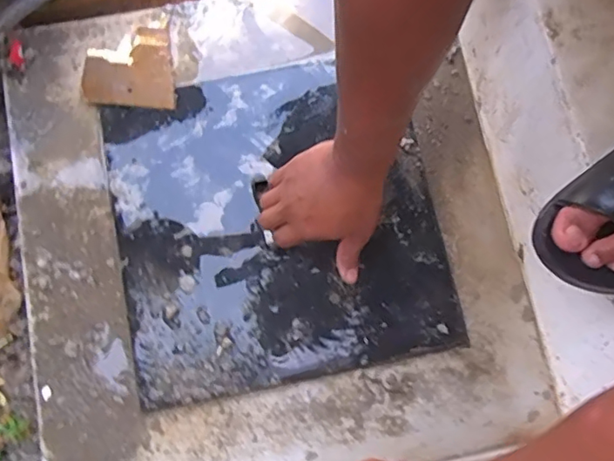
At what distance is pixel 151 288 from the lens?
558 millimetres

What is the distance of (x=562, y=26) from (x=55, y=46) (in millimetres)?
528

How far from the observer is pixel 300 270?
1.881 ft

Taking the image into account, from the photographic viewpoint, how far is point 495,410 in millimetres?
558

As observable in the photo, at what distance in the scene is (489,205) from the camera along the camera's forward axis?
599 millimetres

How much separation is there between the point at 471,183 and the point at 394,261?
0.124 metres

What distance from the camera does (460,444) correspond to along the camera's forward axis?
1.807 feet

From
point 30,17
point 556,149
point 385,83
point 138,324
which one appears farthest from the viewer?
point 30,17

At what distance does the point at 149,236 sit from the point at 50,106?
0.628 feet

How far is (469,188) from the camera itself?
0.602m

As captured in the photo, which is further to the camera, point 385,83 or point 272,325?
point 272,325

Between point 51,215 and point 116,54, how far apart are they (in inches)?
7.74

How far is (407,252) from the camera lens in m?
0.582

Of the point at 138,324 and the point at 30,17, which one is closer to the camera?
the point at 138,324

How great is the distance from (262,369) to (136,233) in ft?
0.637

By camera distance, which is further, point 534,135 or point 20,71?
point 20,71

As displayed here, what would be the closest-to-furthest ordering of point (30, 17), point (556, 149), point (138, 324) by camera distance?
1. point (556, 149)
2. point (138, 324)
3. point (30, 17)

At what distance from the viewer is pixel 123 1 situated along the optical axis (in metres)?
0.671

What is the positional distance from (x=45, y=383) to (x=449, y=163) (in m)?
0.485

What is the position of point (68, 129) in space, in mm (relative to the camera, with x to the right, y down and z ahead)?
(-267, -113, 600)

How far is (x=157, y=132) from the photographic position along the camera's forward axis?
0.597 meters

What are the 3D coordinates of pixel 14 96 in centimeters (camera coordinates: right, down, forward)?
(-33.1, -15.2, 60.5)

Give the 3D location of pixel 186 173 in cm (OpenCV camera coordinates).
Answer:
(-13.1, -6.2, 59.1)
